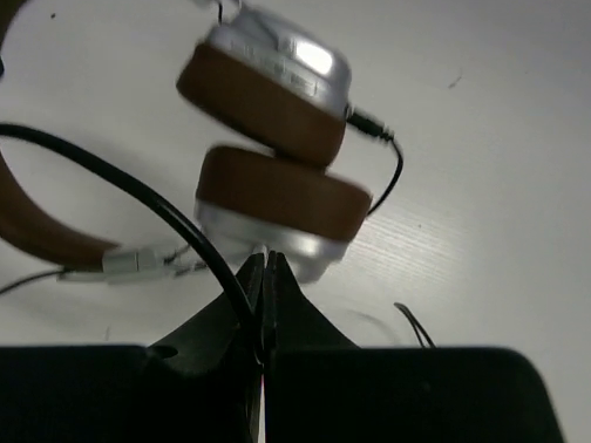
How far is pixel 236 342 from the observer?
0.08m

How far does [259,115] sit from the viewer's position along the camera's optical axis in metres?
0.17

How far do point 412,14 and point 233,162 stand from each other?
359mm

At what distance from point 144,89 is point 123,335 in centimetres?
20.7

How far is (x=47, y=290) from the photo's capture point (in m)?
0.36

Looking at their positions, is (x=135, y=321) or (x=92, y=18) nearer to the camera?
(x=135, y=321)

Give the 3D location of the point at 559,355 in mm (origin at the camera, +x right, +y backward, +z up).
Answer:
(233, -415, -118)

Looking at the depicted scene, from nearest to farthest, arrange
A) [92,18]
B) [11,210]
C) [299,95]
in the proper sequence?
1. [299,95]
2. [11,210]
3. [92,18]

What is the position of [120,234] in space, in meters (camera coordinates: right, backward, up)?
(-0.142, -0.372, -0.011)

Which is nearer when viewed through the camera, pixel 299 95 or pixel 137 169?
pixel 299 95

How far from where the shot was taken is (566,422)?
0.41 metres

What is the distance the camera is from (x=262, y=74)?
16.9 cm

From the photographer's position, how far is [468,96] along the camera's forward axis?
0.45 metres

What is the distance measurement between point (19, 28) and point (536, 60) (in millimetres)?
490

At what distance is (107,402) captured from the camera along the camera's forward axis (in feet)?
0.10

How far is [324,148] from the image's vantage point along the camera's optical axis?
0.585 ft

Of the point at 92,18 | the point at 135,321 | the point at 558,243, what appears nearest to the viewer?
the point at 135,321

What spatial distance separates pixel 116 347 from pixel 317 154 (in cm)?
14.9

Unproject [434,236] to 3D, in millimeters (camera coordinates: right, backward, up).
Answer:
(123, -415, -13)

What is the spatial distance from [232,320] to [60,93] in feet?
1.21

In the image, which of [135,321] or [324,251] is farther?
[135,321]

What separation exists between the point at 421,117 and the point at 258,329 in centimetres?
38.6

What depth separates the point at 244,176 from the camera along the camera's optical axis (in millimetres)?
174
